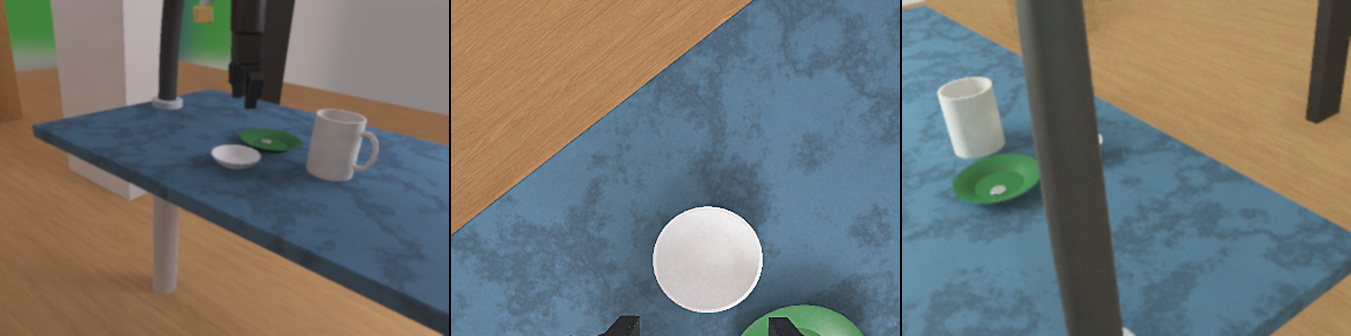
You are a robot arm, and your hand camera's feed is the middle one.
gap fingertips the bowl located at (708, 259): 12.2 centimetres
